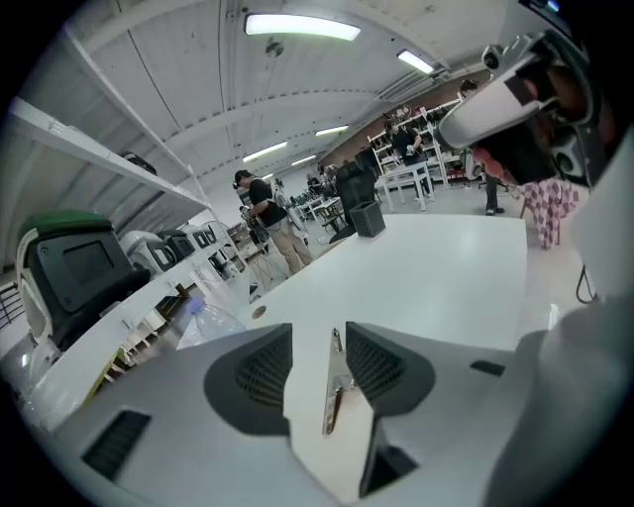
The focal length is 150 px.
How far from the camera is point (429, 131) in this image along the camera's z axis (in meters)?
2.46

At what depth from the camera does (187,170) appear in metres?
1.07

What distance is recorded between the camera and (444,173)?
286.8cm

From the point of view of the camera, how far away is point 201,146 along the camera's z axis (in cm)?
192.9

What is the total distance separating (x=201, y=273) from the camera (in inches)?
57.71

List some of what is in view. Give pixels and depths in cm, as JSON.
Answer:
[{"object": "white tabletop", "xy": [447, 277], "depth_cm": 25.4}, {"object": "thin metal strip", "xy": [335, 387], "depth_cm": 18.3}]

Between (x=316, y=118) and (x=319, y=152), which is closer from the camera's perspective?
(x=316, y=118)

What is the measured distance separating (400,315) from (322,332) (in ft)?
0.53

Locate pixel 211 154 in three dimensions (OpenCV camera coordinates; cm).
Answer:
(-220.2, -205.3, 239.2)

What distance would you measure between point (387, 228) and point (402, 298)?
1.187 feet

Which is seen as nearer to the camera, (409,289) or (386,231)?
(409,289)

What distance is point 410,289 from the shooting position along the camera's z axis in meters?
0.28

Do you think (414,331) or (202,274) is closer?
(414,331)

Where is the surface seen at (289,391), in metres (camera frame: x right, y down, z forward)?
(-0.049, 0.244, 0.205)

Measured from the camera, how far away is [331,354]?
0.24 meters

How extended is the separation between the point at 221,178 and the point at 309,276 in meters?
4.88

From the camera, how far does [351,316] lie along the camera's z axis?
30.0 cm

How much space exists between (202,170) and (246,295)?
3577mm
